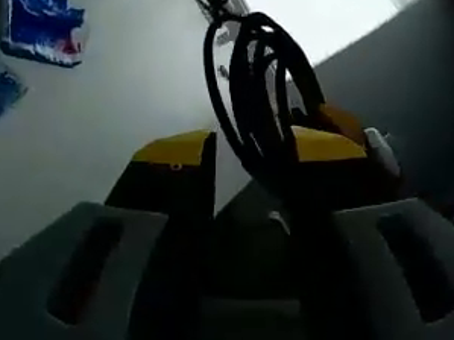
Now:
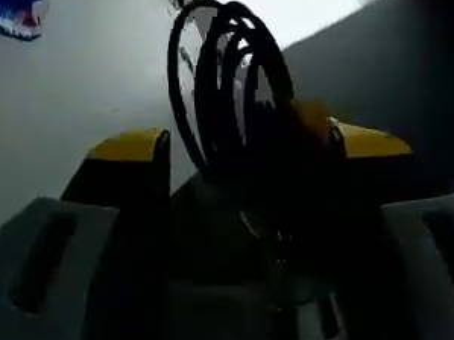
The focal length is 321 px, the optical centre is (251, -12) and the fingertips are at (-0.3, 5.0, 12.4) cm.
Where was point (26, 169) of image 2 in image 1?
[61, 190]
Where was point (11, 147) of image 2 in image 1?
[54, 171]
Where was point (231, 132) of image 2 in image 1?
[274, 140]
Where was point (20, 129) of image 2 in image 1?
[63, 153]
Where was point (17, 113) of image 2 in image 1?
[60, 137]
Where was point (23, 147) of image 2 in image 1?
[66, 171]
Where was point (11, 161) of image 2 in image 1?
[54, 184]
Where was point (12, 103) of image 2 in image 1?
[56, 129]
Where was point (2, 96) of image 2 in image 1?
[44, 122]
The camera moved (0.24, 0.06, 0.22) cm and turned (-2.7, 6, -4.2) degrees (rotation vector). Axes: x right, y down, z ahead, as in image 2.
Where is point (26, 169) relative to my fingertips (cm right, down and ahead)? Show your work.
In image 1: (61, 190)
Lens distortion: too large to triangulate
Depth by eye ≈ 20.4 cm
Right of the camera ≈ -20.6 cm
Down from the camera ≈ 16.6 cm
From the fingertips = (right, down, depth) − fingertips = (-20.6, 16.6, 20.4) − (-0.3, 5.0, 12.4) = (-20.3, 11.6, 8.0) cm
Would closing now pinch that exact spot? no
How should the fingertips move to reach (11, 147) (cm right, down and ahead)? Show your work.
In image 1: (54, 171)
Lens distortion: too large to triangulate
Depth by eye ≈ 20.1 cm
Right of the camera ≈ -21.7 cm
Down from the camera ≈ 14.4 cm
From the fingertips = (right, down, depth) − fingertips = (-21.7, 14.4, 20.1) − (-0.3, 5.0, 12.4) = (-21.4, 9.4, 7.7) cm
Would closing now pinch that exact spot? no
